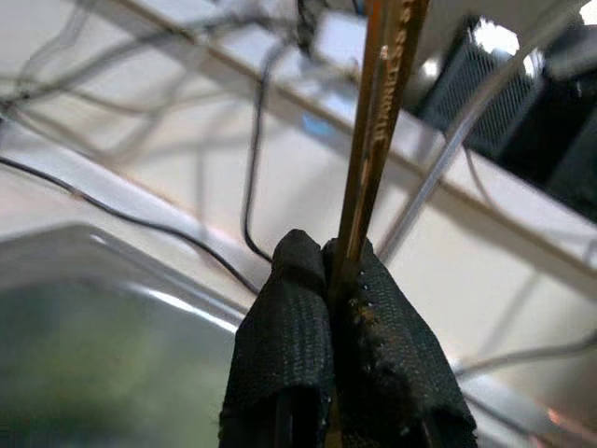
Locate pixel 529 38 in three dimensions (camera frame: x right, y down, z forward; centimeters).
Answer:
(17.8, -14.0, 28.5)

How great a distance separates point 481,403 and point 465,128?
0.316 m

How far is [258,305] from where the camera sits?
0.229ft

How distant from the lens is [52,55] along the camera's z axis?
37.9 centimetres

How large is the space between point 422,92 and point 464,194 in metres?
0.181

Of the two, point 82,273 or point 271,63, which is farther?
point 271,63

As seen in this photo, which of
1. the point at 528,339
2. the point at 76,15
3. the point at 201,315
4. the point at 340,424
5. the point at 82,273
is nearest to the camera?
the point at 340,424

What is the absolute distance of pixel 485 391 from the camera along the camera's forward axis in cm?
43.5

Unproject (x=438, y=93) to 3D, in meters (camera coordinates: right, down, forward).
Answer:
(0.181, -0.163, 0.478)

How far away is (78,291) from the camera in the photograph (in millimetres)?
276

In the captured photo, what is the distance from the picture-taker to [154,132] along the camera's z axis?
0.402 meters

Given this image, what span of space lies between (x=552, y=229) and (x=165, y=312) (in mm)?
386

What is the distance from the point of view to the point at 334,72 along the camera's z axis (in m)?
0.350

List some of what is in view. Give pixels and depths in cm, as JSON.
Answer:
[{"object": "thin brown chopstick", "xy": [382, 93], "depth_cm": 5.5}]

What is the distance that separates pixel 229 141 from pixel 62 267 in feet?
0.669

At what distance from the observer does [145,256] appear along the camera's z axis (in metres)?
0.345

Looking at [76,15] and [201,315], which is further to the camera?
[76,15]

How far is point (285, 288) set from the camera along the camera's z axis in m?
0.069
